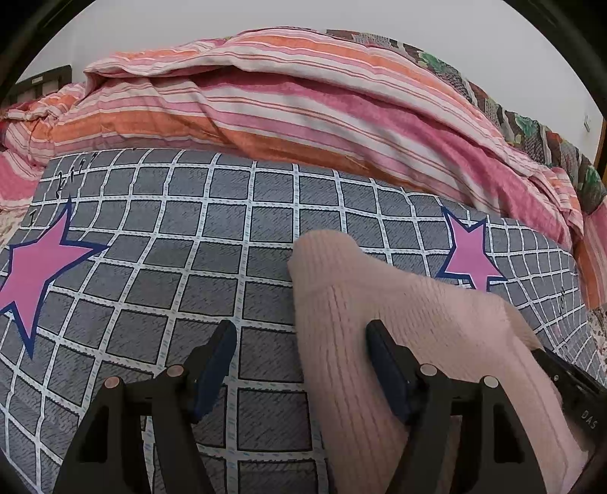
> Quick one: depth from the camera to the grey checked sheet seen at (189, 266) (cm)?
16.2cm
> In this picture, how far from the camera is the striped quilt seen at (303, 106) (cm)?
20.9cm
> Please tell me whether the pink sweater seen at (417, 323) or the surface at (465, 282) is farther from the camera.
the surface at (465, 282)
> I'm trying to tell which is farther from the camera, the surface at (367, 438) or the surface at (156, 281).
the surface at (156, 281)
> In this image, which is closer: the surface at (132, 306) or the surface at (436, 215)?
the surface at (132, 306)
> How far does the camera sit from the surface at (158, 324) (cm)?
12.2cm
